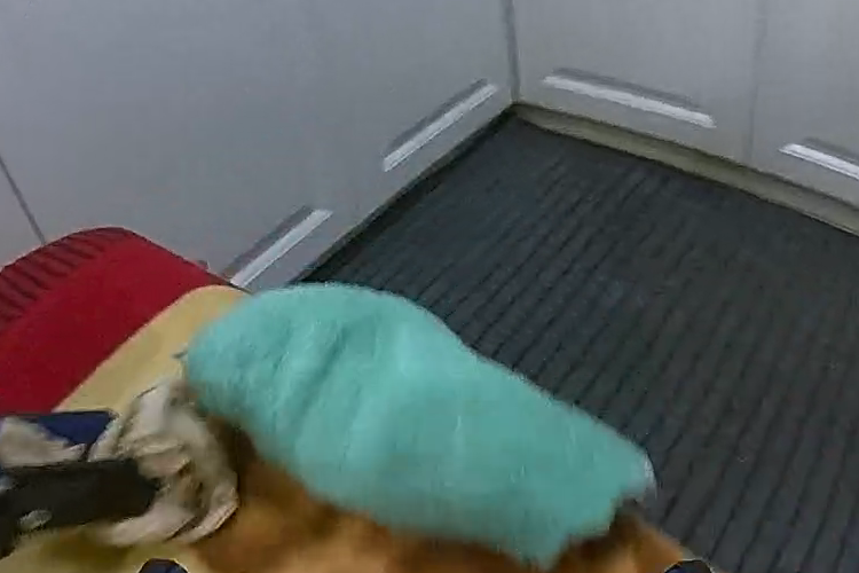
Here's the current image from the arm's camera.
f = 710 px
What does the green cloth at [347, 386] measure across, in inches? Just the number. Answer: 2.0
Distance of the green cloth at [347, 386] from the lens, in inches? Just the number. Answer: 6.9
